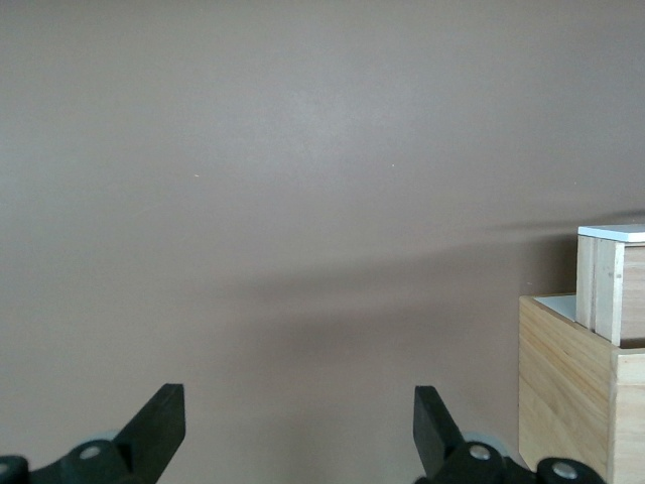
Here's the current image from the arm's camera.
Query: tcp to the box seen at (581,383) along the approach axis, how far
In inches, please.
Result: Approximately 10.3 inches.
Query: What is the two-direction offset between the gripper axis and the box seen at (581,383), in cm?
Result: Right by 29.7 centimetres; down by 11.5 centimetres.
